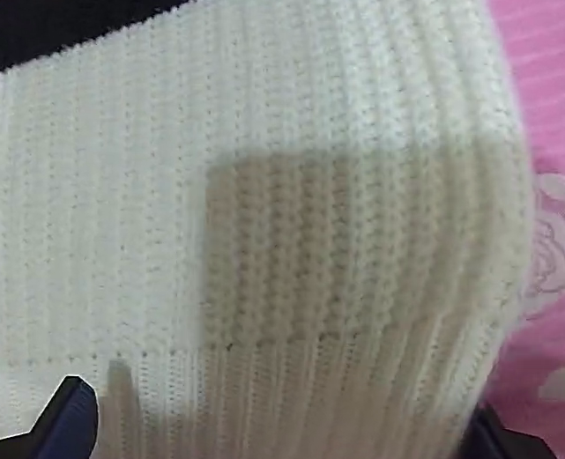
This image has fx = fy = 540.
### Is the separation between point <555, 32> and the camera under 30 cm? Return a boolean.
true

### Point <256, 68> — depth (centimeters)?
approximately 13 cm

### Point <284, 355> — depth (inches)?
approximately 5 in

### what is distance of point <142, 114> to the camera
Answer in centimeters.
approximately 14 cm

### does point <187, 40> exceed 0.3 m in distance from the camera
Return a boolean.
false

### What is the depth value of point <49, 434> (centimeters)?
approximately 9 cm

